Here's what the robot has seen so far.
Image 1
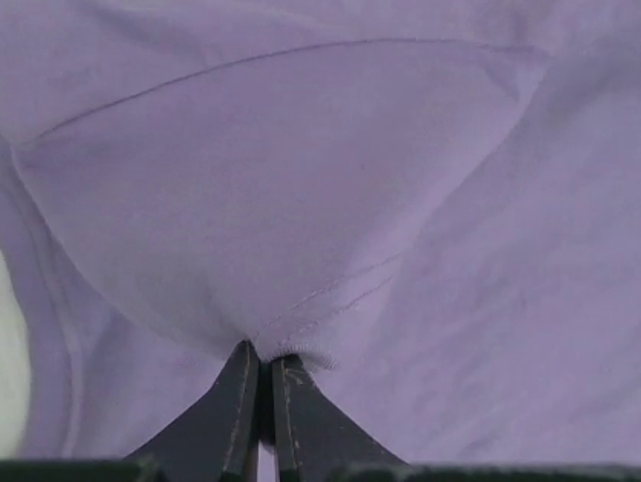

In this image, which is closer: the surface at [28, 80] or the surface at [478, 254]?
the surface at [28, 80]
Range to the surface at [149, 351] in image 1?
26.4 cm
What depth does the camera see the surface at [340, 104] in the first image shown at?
27.3 cm
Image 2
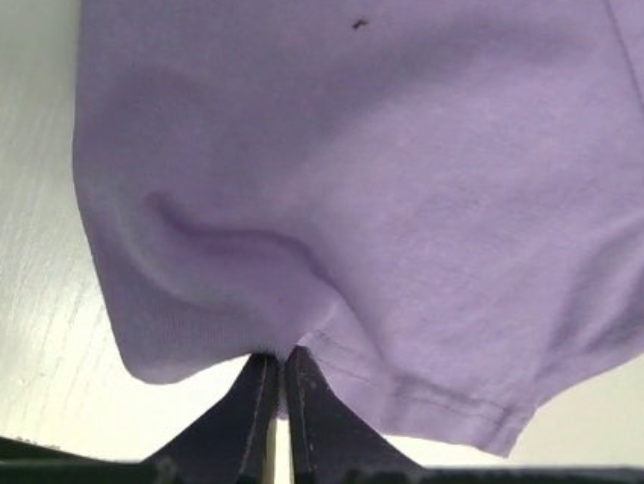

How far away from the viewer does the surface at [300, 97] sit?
15.2 cm
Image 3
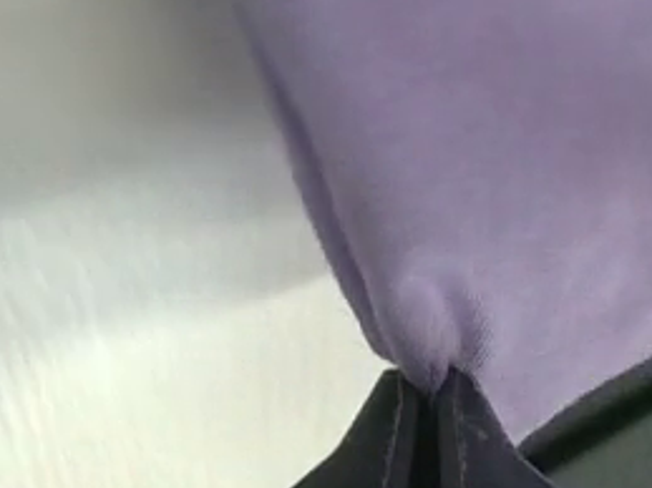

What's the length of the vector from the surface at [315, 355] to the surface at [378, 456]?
11.0 cm
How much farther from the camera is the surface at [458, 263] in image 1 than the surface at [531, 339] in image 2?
9.0 cm
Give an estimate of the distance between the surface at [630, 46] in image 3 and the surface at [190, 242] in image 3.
9.9 cm
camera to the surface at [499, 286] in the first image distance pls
30.1 cm
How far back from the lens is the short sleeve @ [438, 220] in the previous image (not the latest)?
17.7 cm
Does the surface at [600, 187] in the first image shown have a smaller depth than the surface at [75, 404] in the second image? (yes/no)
no
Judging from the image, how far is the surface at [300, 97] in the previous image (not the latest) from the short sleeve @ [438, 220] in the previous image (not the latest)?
5.5 cm
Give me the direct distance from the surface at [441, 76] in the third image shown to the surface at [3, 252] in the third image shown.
7.9 cm
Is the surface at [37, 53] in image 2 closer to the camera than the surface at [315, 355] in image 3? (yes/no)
yes
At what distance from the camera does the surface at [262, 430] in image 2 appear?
9.1 cm
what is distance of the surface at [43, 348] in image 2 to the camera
18.2 cm
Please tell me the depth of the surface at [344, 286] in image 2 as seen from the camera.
18.3 cm
